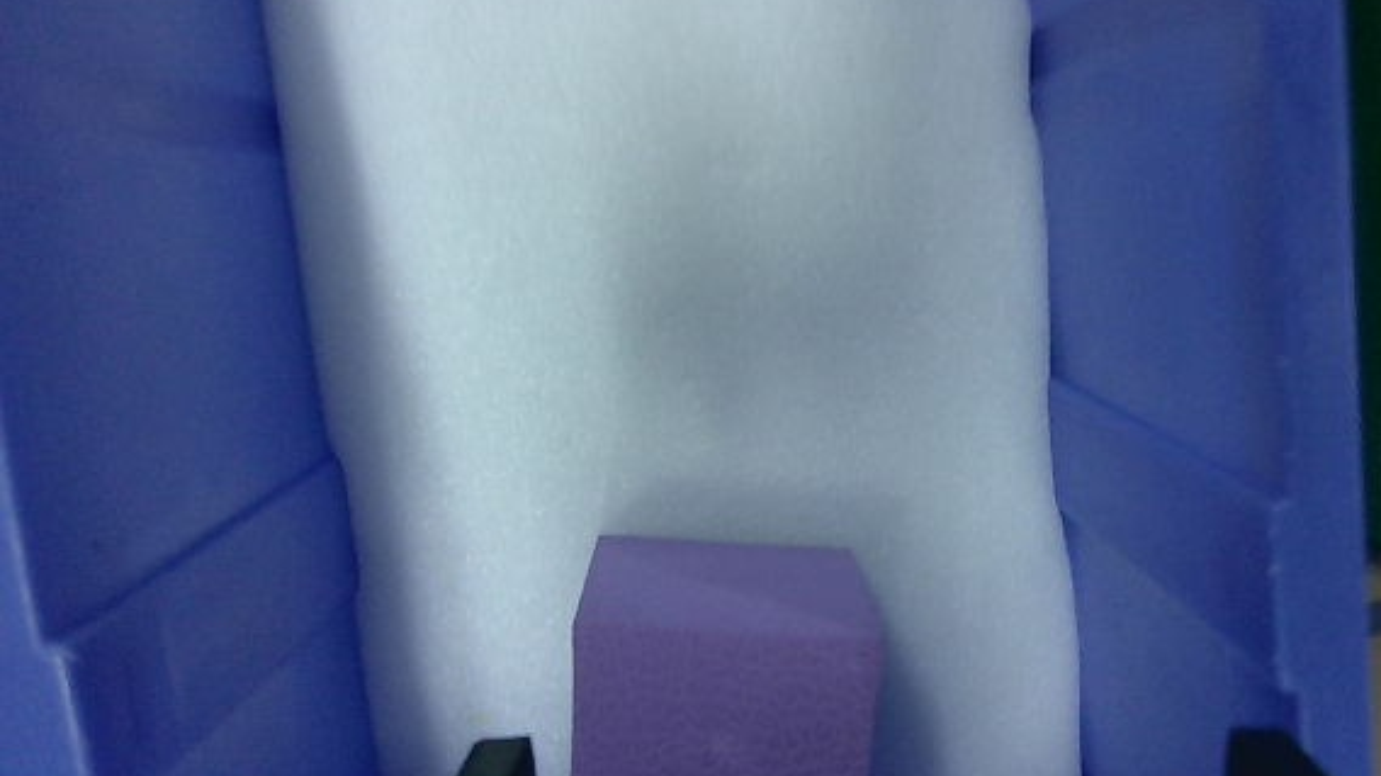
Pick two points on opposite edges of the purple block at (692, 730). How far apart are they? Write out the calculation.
True size ~ 5.7 cm
Edge pixels: (574, 724), (870, 741)
Apparent size = sqrt((870 - 574)**2 + (741 - 724)**2) = 296 px
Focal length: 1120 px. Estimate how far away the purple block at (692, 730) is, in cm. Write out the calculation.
Depth = focal length * true size / apparent size = 1120 * 5.7 / 296 = 21.6 cm
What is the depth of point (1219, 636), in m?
0.193
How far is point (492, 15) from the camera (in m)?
0.253
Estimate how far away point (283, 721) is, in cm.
22.7
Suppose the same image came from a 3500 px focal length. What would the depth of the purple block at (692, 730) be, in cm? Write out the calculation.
Depth = focal length * true size / apparent size = 3500 * 5.7 / 296 = 67.4 cm
